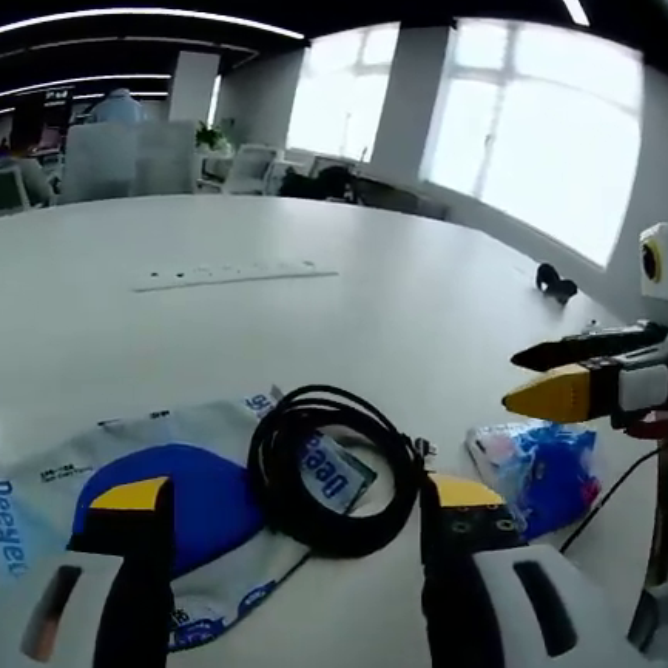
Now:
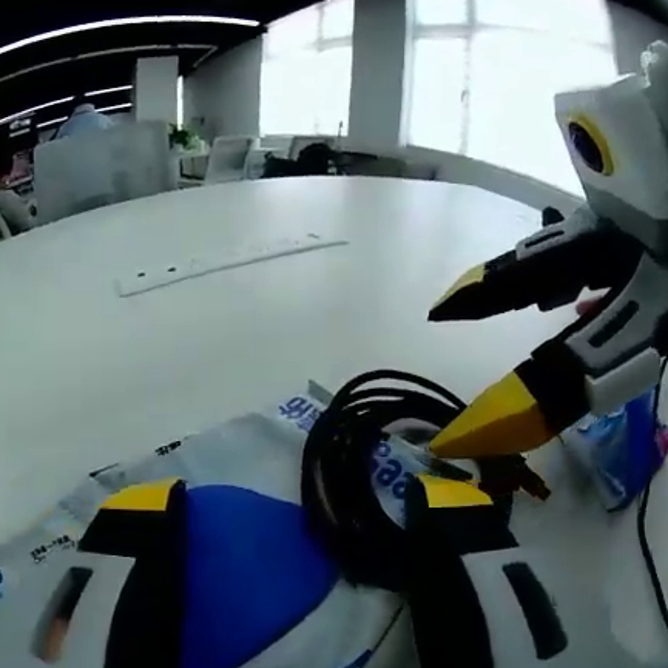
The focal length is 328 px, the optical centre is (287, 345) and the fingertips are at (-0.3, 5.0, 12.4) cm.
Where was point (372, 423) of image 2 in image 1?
[309, 423]
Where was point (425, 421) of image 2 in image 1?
[352, 430]
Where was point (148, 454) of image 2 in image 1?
[144, 416]
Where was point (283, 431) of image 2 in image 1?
[245, 417]
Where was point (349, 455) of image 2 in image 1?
[279, 443]
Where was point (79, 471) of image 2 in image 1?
[88, 419]
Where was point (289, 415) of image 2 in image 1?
[252, 407]
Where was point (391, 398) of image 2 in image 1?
[328, 408]
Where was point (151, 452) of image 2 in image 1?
[146, 415]
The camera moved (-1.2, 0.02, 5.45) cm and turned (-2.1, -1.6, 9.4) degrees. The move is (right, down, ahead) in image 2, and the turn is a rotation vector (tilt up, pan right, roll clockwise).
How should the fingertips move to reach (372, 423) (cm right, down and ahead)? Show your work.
Match in image 1: (309, 423)
Lens distortion: small
Without the rotation = (309, 423) rotated by (2.1, 1.6, -9.4) degrees = (329, 405)
Parallax in x = 329 - 372 = -43 px
Pixels from centre = 329 - 287 = 42 px
Depth = (focal length · move right - pixels from centre · move ahead) / parallax = (328 · (-1.2) - 42 · 5.45) / (-43) = (-393.6 - 228.9) / (-43) = -622.5 / (-43) = 14.5 cm
Right of the camera ≈ 3.9 cm
Down from the camera ≈ 3.6 cm
Offset = (right, down, depth) - fingertips = (3.9, 3.6, 14.5) - (-0.3, 5.0, 12.4) = (4.2, -1.4, 2.1) cm
Is that point where the fingertips would close? no
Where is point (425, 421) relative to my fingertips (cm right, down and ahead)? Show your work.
Match in image 1: (352, 430)
Lens distortion: too large to triangulate
Depth ≈ 16.4 cm
Right of the camera ≈ 7.5 cm
Down from the camera ≈ 4.1 cm
Offset = (right, down, depth) - fingertips = (7.5, 4.1, 16.4) - (-0.3, 5.0, 12.4) = (7.8, -0.9, 4.0) cm
Is that point where the fingertips would close? no
